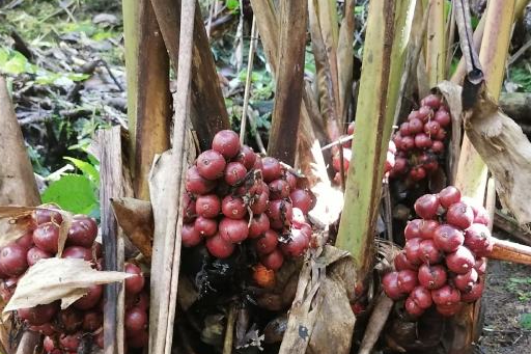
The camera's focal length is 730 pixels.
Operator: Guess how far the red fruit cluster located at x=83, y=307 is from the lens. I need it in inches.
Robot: 21.6 inches
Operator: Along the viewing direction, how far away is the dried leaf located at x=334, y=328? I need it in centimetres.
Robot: 64.2 centimetres
